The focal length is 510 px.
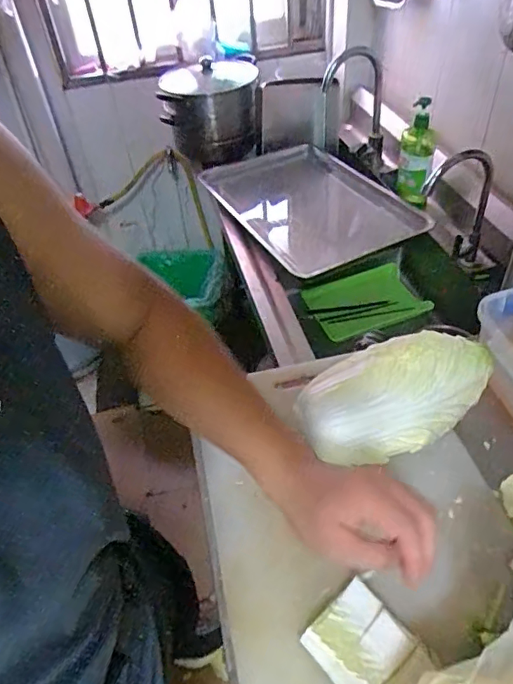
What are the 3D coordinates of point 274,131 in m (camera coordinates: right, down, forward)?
(0.065, -0.762, 1.826)

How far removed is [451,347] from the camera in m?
0.655

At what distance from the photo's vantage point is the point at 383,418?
0.614 meters

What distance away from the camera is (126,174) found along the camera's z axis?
6.776 feet

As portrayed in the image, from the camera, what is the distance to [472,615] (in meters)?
0.527

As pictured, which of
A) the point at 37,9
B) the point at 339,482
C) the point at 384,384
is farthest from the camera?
the point at 37,9

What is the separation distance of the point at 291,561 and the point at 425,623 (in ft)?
0.506

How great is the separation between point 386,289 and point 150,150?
114.6cm

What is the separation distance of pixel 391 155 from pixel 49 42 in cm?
126.6

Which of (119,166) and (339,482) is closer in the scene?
(339,482)

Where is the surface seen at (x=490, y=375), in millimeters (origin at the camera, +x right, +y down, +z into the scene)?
(308, 44, 668)

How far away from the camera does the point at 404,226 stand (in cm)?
133.4

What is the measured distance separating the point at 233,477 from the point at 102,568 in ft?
1.021

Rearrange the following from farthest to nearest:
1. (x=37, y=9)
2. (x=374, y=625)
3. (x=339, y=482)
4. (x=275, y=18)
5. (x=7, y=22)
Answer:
1. (x=275, y=18)
2. (x=37, y=9)
3. (x=7, y=22)
4. (x=374, y=625)
5. (x=339, y=482)

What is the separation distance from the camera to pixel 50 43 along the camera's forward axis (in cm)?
179.6

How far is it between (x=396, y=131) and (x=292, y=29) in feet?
2.885

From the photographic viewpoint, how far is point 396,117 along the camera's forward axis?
5.085 ft

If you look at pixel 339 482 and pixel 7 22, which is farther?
pixel 7 22

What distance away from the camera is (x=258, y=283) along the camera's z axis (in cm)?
122.0

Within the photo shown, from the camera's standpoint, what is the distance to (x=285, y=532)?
61.7 cm

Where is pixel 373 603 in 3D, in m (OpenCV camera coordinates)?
(0.122, 0.273, 0.528)

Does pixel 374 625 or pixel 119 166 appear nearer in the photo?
pixel 374 625

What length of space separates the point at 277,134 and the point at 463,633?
1.688 m
